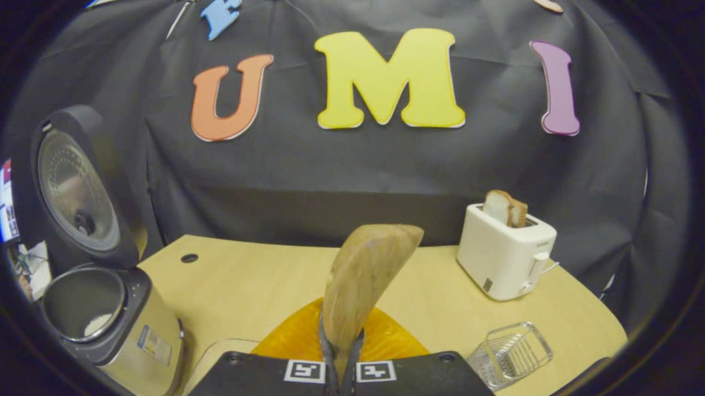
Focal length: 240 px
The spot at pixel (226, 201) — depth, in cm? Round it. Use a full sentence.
Looking through the camera, the spot at pixel (226, 201) is about 70 cm away.
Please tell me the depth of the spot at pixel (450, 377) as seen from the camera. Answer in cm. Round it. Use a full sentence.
The camera sees the spot at pixel (450, 377) at a depth of 5 cm.
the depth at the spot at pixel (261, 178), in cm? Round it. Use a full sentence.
Looking through the camera, the spot at pixel (261, 178) is about 65 cm away.
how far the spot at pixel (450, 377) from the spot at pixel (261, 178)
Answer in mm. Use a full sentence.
As the crow flies, the spot at pixel (450, 377) to the spot at pixel (261, 178) is 685 mm.
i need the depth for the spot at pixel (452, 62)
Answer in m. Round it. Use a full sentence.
The spot at pixel (452, 62) sits 0.47 m from the camera.
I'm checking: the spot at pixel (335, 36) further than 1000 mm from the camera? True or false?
False
